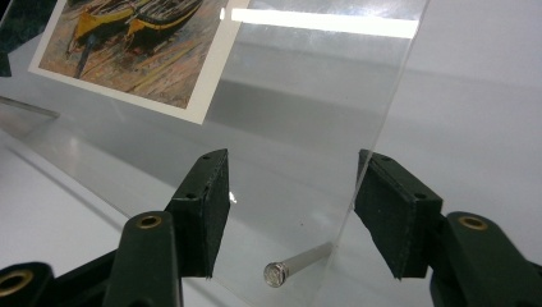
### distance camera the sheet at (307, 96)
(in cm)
22.7 cm.

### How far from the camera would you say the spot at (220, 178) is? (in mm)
94 mm.

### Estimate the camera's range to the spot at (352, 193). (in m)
0.169 m.

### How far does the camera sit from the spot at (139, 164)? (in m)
0.225 m.

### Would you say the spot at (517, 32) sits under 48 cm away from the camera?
Yes.

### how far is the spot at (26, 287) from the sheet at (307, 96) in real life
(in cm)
20.3 cm.

